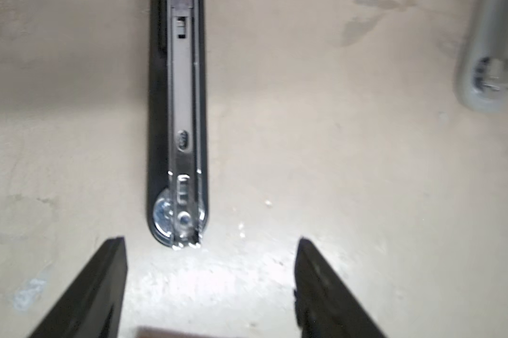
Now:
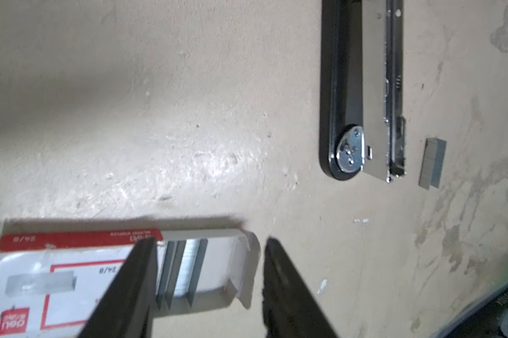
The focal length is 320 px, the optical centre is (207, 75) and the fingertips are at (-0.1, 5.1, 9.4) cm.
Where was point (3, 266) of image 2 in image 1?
out of view
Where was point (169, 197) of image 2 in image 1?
[258, 324]
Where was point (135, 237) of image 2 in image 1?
out of view
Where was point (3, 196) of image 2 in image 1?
[140, 308]
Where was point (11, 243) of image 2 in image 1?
out of view
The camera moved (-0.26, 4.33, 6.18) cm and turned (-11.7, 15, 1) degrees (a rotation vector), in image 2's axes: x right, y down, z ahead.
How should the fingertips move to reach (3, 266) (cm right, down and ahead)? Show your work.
Match in image 1: out of view, so can't triangulate
Estimated depth ≈ 12.3 cm
Right of the camera ≈ -7.8 cm
Down from the camera ≈ 6.9 cm
Offset = (right, down, depth) - fingertips = (-7.8, 6.9, 12.3) - (-0.1, 5.1, 9.4) = (-7.7, 1.8, 2.9) cm
Between the fingers? no
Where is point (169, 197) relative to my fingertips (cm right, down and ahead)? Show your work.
Match in image 1: (258, 324)
Lens distortion: small, but non-square pixels can throw off triangulation
Estimated depth ≈ 16.2 cm
Right of the camera ≈ -1.9 cm
Down from the camera ≈ 5.8 cm
Offset = (right, down, depth) - fingertips = (-1.9, 5.8, 16.2) - (-0.1, 5.1, 9.4) = (-1.8, 0.7, 6.8) cm
Between the fingers? no
